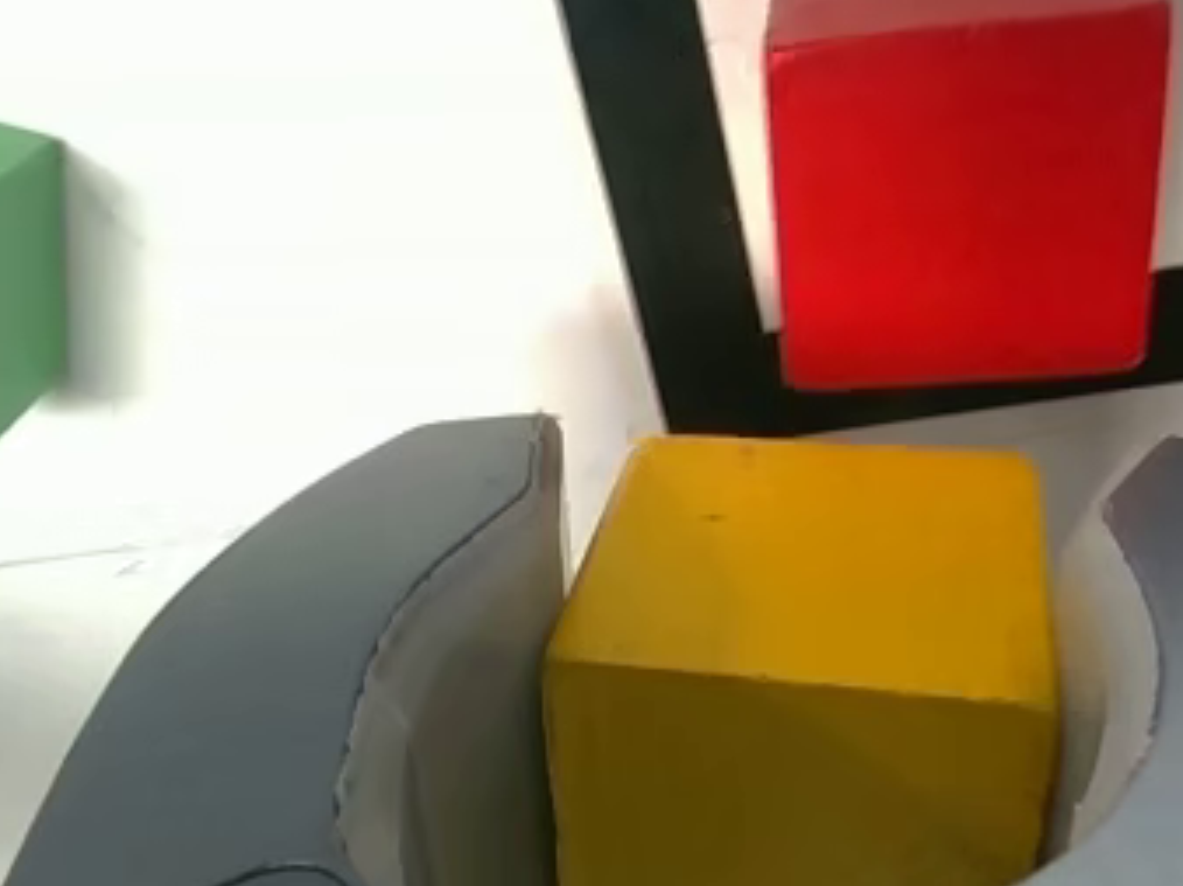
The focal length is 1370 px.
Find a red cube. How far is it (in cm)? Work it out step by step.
Pixel: (964, 99)
Edge pixels: (775, 170), (1160, 149)
Size in pixels = sqrt((1160 - 775)**2 + (170 - 149)**2) = 386 px
Physical size ~ 3.9 cm
Depth = focal length * physical size / size in pixels = 1370 * 3.9 / 386 = 13.8 cm
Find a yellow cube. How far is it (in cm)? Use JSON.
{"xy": [824, 730], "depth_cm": 10.5}
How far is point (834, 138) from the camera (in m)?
0.144
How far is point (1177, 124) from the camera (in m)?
0.175
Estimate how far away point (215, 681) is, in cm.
9.0
